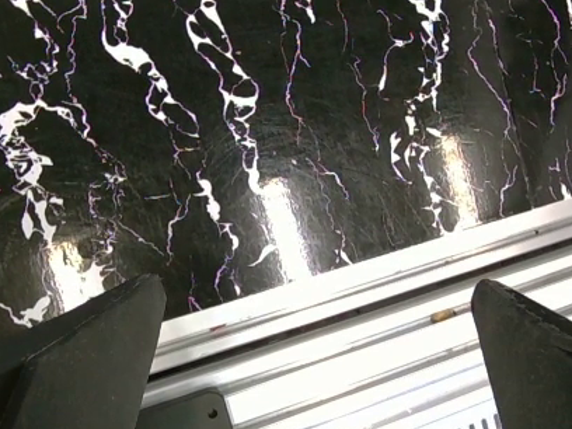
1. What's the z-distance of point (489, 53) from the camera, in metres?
approximately 0.416 m
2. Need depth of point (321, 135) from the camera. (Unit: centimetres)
approximately 39.0 cm
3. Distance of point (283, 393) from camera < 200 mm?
nope
